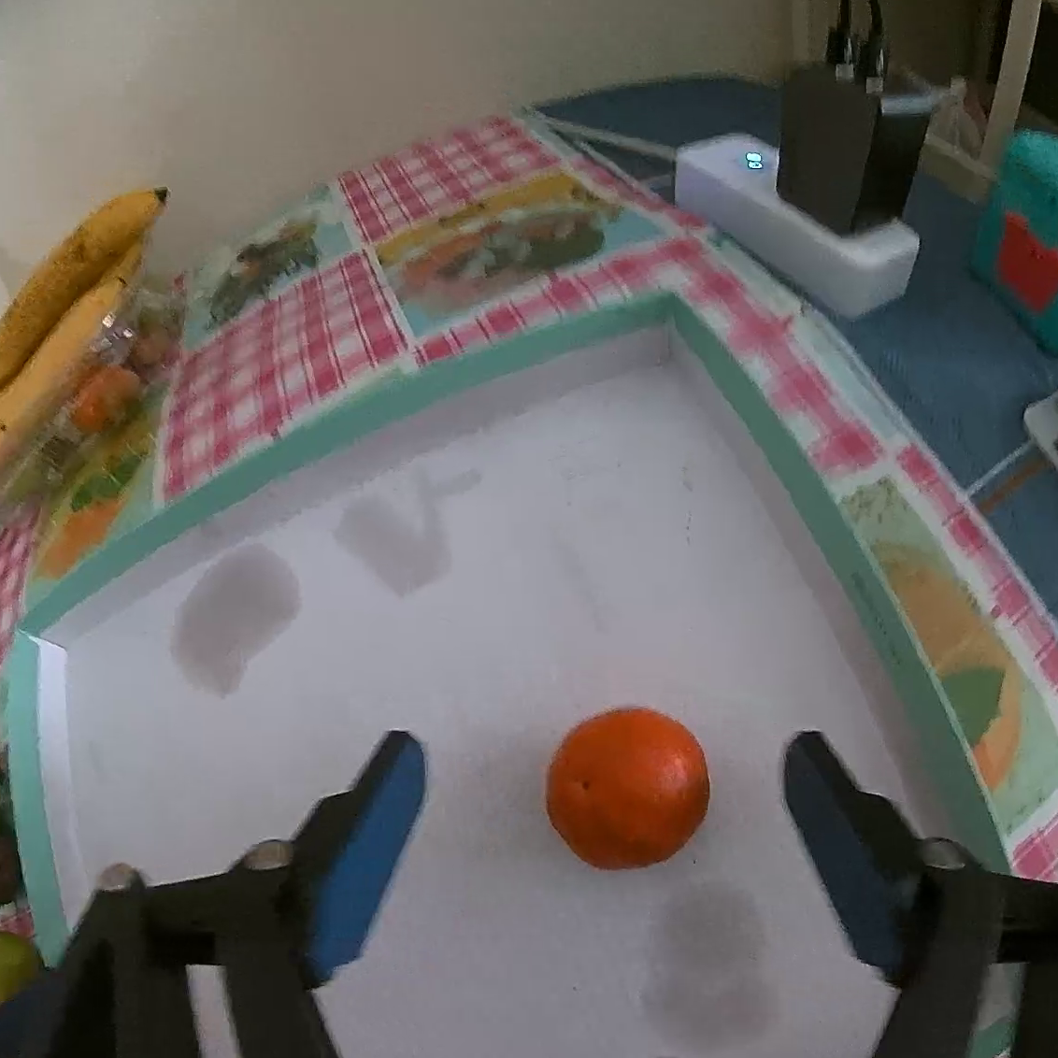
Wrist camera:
If a cord tied at the lens exactly reached the orange @ (x=626, y=779), would it be too short for the power strip?
=> Yes
Trimming the image upward from its lower edge, which of the power strip or the orange @ (x=626, y=779) is the first to be trimmed off?
=> The orange
For the orange @ (x=626, y=779) and the power strip to be equally far from the camera by moving only the power strip, should the power strip go away from the camera or toward the camera?
=> Toward the camera
